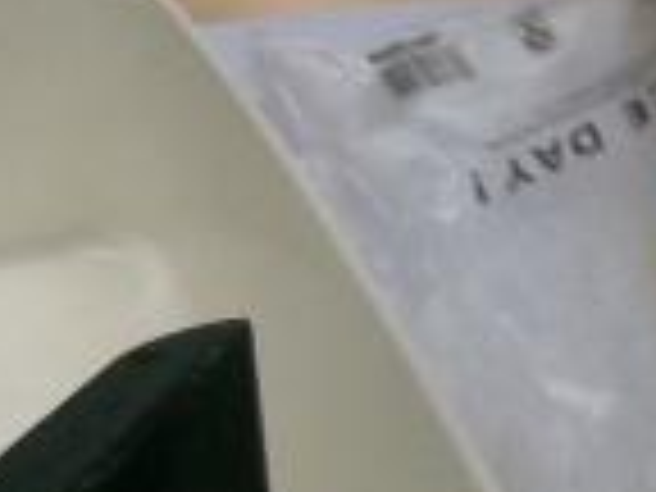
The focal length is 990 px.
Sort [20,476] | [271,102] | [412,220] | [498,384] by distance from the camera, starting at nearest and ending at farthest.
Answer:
[20,476], [498,384], [412,220], [271,102]

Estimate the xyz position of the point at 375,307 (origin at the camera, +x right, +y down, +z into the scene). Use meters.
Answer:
(0.010, 0.012, 0.193)

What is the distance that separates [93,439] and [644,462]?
0.756 ft

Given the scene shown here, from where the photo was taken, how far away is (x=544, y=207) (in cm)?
37.2

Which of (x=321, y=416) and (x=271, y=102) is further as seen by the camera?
(x=271, y=102)

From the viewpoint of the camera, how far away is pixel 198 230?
1.024ft

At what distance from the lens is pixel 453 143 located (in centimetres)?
40.6

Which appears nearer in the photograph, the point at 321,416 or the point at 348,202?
the point at 321,416

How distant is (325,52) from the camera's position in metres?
0.456

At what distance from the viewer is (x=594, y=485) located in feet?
0.892

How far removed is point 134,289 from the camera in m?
0.331

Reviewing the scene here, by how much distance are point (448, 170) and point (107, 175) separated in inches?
5.03

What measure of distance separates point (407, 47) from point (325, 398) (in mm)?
253

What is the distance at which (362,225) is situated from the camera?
0.365 m

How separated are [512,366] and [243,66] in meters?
0.200

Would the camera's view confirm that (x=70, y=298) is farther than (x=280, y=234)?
Yes

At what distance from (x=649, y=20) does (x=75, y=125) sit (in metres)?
0.239

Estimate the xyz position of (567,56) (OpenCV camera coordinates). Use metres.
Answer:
(0.102, -0.081, 0.417)

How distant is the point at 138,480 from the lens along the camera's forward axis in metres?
0.080

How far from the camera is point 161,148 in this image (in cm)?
31.4

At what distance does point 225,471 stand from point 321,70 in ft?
1.200

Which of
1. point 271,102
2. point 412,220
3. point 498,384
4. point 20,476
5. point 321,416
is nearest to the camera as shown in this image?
point 20,476

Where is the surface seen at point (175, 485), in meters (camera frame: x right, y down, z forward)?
(-0.012, 0.020, 0.085)
